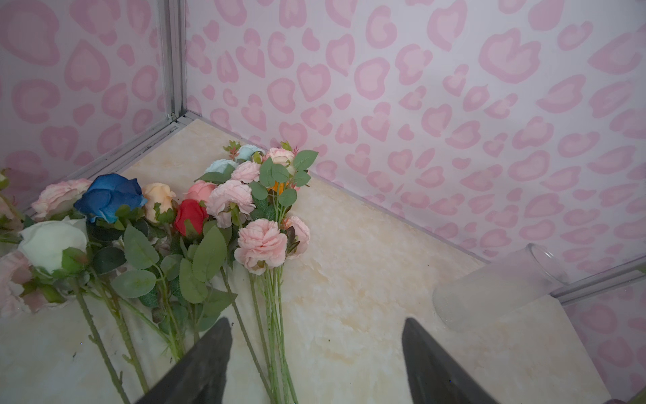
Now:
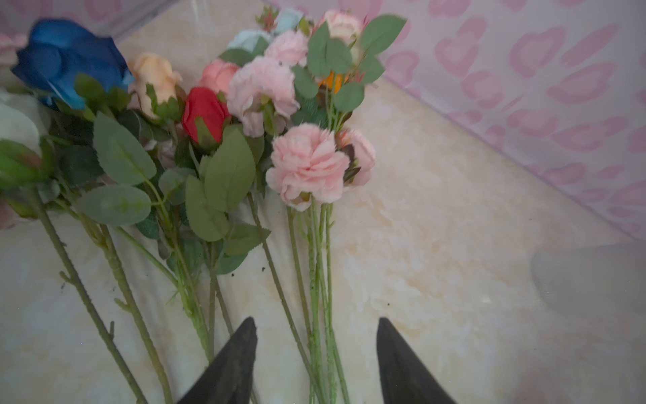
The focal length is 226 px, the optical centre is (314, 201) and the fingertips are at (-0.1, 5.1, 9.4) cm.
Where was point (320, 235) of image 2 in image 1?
[273, 290]
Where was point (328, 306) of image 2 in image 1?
[281, 342]
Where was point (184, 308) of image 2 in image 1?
[173, 357]
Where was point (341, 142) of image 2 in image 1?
[285, 226]
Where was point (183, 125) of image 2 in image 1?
[174, 224]
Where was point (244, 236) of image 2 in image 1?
[218, 299]
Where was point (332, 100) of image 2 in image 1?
[277, 199]
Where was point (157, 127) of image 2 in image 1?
[157, 227]
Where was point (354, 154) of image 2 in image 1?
[295, 232]
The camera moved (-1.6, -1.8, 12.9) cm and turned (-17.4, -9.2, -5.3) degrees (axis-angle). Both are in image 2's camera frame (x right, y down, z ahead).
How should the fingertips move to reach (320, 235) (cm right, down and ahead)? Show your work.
In image 1: (273, 290)
Lens distortion: small, but non-square pixels can throw off triangulation
Estimated depth ≈ 22.6 cm
Right of the camera ≈ 0.6 cm
Down from the camera ≈ 3.2 cm
From the fingertips = (right, down, depth) − fingertips = (0.6, 3.2, 22.6) − (-0.1, 5.1, 9.4) = (0.7, -1.9, 13.2) cm
Between the fingers? no
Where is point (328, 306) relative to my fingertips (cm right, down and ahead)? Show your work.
In image 1: (281, 342)
Lens distortion: small
Without the rotation = (281, 342) rotated by (17.4, 9.2, 5.3) degrees = (311, 257)
Disparity in y = 257 − 306 = -49 px
Pixels from centre = 257 − 201 = 56 px
Depth = (focal length × move down − pixels from centre × move ahead) ÷ disparity = (226 × (-1.8) − 56 × 12.9) ÷ (-49) = (-406.8 − 722.4) ÷ (-49) = -1129.2 ÷ (-49) = 23.0 cm
Right of the camera ≈ 1.4 cm
Down from the camera ≈ 10.0 cm
From the fingertips = (right, down, depth) − fingertips = (1.4, 10.0, 23.0) − (-0.1, 5.1, 9.4) = (1.5, 4.9, 13.6) cm
Between the fingers? no
